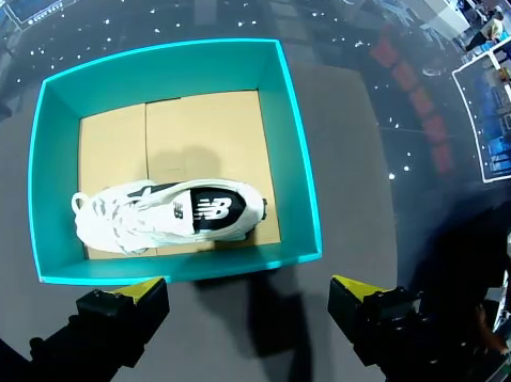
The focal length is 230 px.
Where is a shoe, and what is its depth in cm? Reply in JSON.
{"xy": [138, 216], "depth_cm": 26.5}
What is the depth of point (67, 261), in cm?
26.8
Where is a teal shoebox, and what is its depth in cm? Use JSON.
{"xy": [173, 70], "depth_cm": 29.4}
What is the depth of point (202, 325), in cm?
34.9
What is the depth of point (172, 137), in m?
0.365
